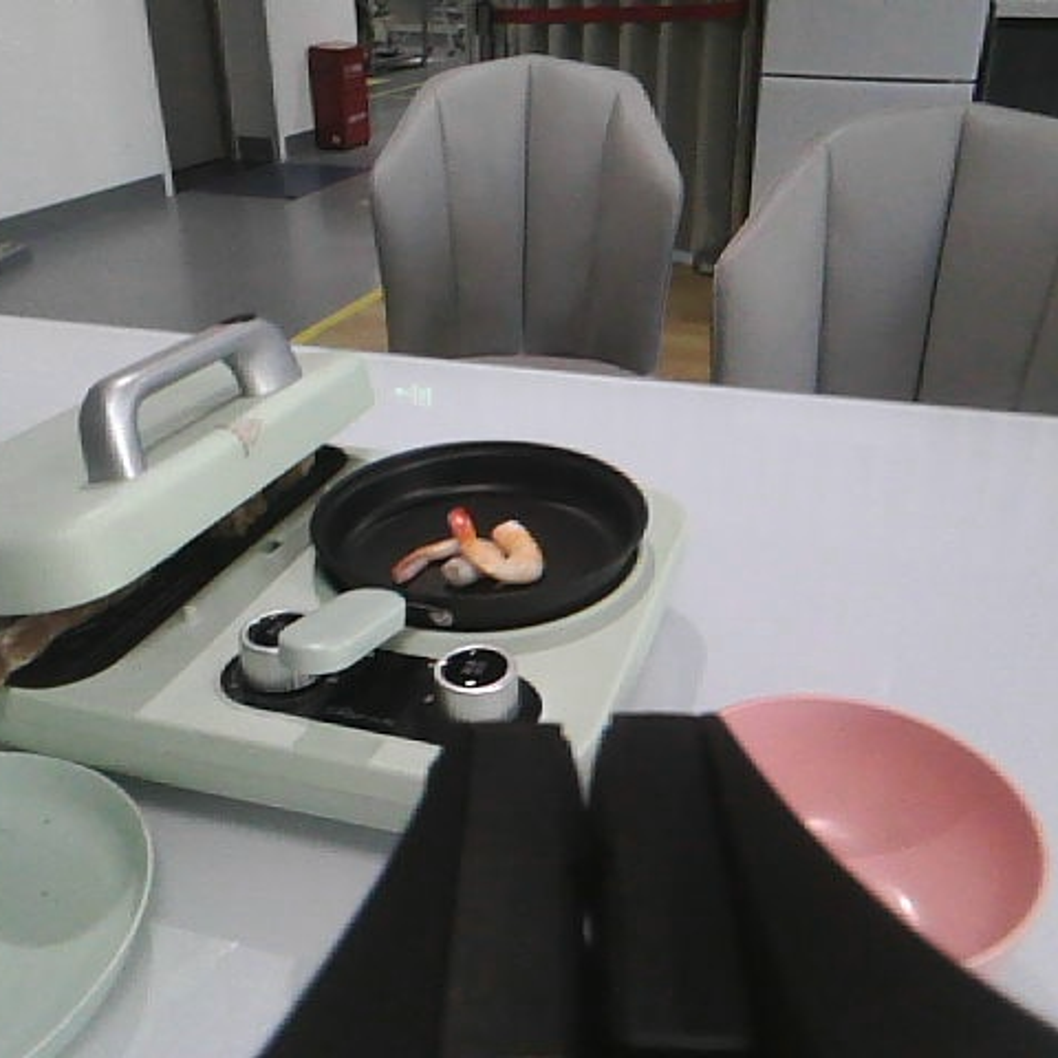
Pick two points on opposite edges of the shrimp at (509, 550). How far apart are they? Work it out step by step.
Physical size ≈ 4.3 cm
Edge pixels: (454, 537), (542, 559)
Size in the image = √((542 − 454)² + (559 − 537)²) = 91 px
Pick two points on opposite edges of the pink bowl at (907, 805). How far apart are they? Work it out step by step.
Physical size ≈ 12.1 cm
Edge pixels: (799, 695), (1026, 923)
Size in the image = √((1026 − 799)² + (923 − 695)²) = 322 px
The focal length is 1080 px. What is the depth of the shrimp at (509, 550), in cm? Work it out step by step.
Distance = focal length × physical size / size in the image = 1080 × 4.3 / 91 = 51.0 cm
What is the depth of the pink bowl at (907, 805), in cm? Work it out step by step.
Distance = focal length × physical size / size in the image = 1080 × 12.1 / 322 = 40.6 cm
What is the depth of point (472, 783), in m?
0.097
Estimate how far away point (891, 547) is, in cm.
66.1
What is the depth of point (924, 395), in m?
1.299
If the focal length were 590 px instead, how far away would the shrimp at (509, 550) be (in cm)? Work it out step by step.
Distance = focal length × physical size / size in the image = 590 × 4.3 / 91 = 27.9 cm
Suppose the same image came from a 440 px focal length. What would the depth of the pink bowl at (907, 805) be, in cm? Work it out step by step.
Distance = focal length × physical size / size in the image = 440 × 12.1 / 322 = 16.5 cm
